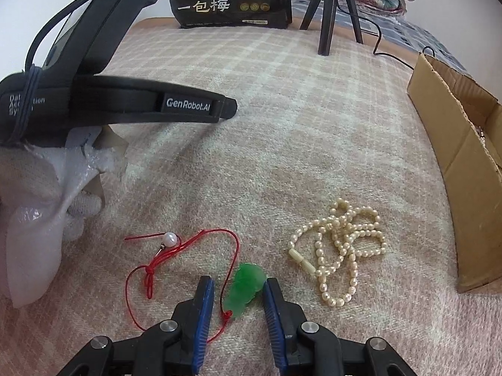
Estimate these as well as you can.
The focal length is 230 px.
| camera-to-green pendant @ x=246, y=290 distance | 115 millimeters |
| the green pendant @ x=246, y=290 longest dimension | 28 millimeters |
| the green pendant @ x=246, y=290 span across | 15 millimeters |
